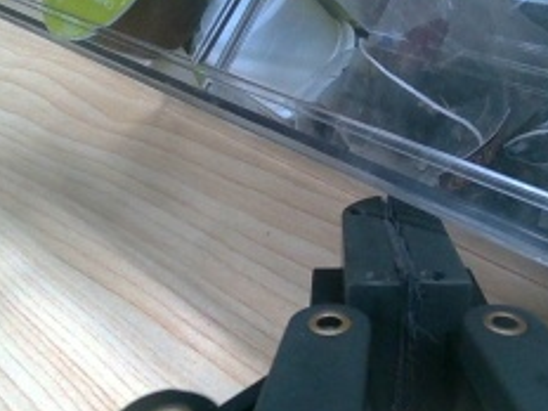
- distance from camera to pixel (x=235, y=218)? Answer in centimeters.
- 20.6 cm.
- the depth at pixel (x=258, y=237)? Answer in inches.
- 7.7 in.
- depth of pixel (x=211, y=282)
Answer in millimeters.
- 189 mm.
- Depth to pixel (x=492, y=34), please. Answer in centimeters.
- 11.5 cm.
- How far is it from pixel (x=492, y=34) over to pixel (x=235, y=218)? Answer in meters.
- 0.122 m.
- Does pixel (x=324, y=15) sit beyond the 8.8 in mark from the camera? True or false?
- False.
